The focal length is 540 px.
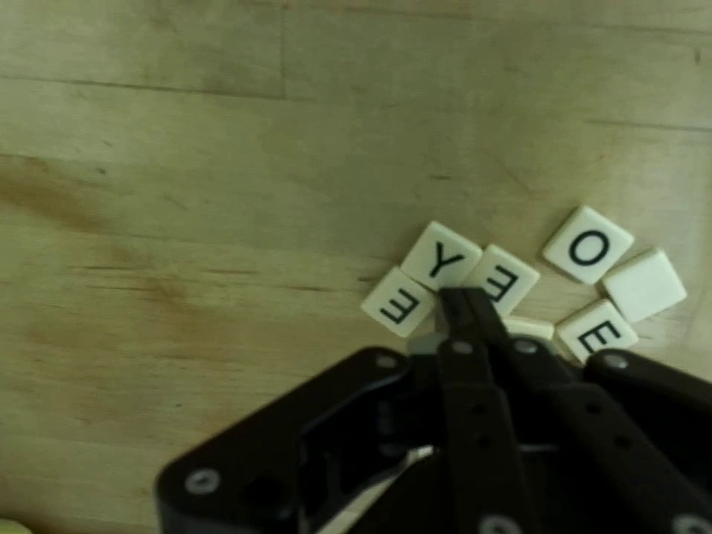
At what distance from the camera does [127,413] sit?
0.210m

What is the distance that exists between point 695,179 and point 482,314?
2.79 inches

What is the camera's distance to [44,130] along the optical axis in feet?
0.532

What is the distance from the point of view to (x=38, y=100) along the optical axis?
0.158m

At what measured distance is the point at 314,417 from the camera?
10.1 cm

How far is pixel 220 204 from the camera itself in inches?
6.60

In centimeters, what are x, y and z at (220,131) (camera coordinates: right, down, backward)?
(-3.9, -3.9, -15.8)

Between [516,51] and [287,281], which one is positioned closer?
[516,51]

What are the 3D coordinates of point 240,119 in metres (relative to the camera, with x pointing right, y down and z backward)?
(-0.033, -0.042, -0.155)

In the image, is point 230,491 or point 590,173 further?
point 590,173

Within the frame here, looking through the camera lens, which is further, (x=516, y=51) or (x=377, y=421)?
(x=516, y=51)

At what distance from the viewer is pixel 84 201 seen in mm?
172

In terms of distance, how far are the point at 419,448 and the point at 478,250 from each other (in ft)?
0.209

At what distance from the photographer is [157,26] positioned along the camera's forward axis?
14.6 centimetres

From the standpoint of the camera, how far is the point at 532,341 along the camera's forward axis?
0.129m

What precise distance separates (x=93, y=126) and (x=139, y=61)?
2.5 cm

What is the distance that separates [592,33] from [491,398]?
0.321 ft
